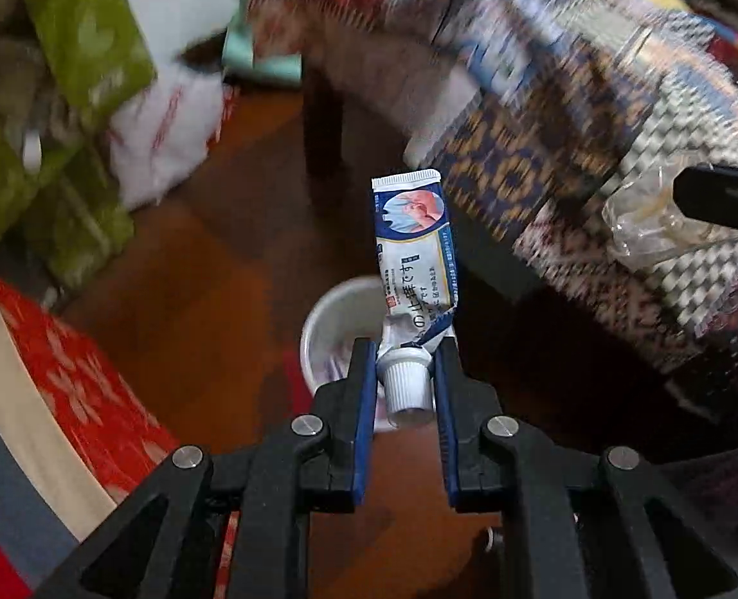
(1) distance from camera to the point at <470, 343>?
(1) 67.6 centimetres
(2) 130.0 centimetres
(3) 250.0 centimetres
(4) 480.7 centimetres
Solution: 1
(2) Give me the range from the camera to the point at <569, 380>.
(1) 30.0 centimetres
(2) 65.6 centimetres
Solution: 2
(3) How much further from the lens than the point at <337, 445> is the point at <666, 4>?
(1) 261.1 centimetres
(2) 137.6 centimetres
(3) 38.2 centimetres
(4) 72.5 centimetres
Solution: 3
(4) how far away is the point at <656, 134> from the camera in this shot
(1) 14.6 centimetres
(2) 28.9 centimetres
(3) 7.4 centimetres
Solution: 2
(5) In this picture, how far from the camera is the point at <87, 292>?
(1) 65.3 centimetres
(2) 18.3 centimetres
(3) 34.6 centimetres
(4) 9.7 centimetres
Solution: 1
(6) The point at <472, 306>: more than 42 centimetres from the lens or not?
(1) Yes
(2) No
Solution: 1
